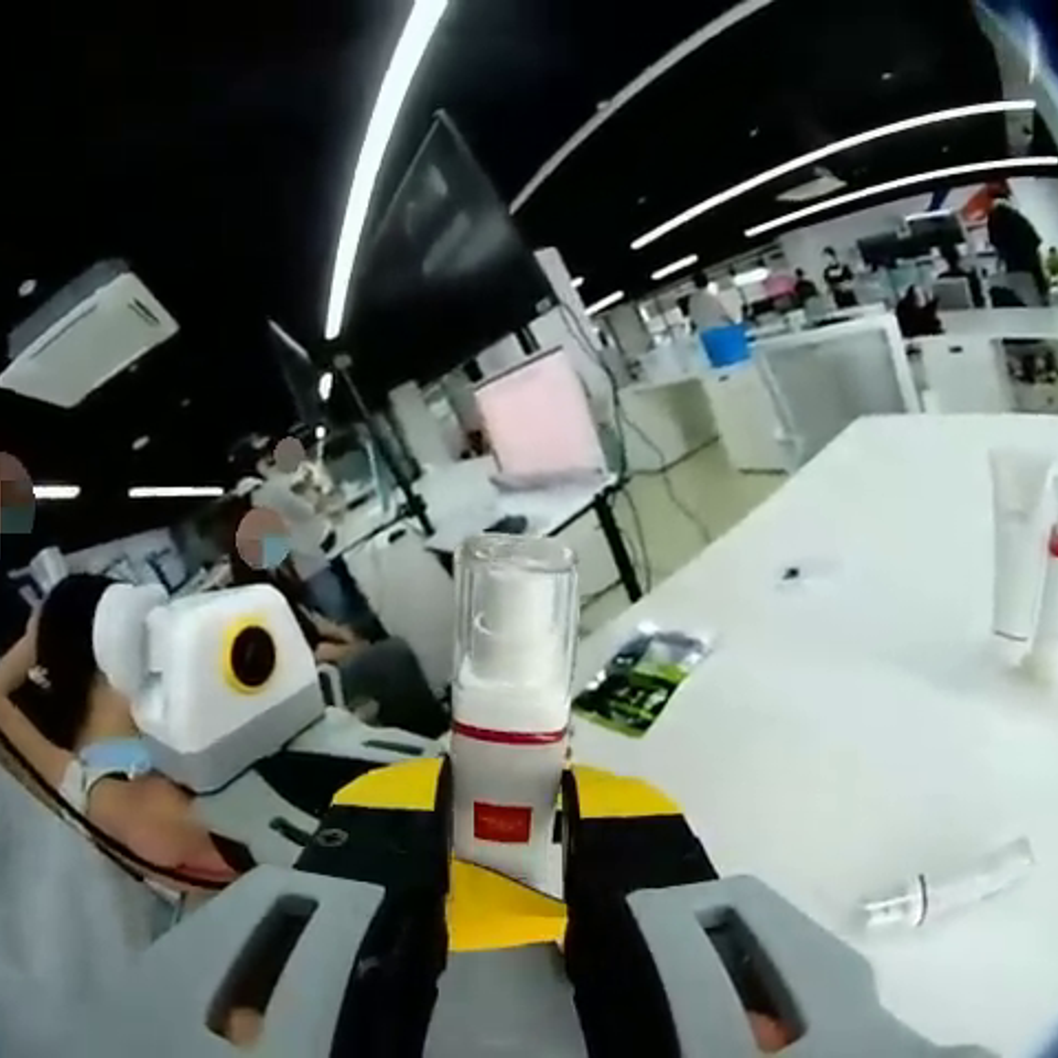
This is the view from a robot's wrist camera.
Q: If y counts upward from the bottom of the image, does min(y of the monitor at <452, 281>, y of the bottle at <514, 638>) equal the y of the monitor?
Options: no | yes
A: no
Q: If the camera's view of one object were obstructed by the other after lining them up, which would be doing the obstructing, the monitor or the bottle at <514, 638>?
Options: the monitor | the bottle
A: the bottle
